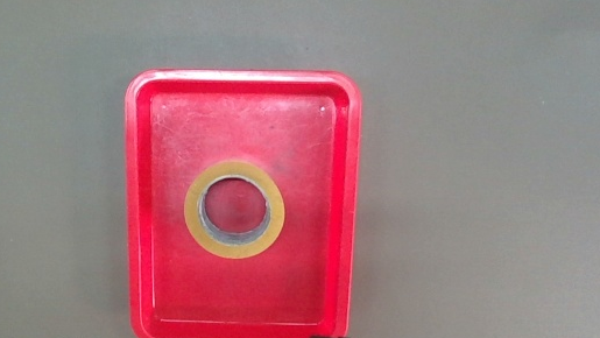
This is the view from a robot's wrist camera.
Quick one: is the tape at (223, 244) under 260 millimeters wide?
Yes.
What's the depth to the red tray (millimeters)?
Close to 542 millimeters.
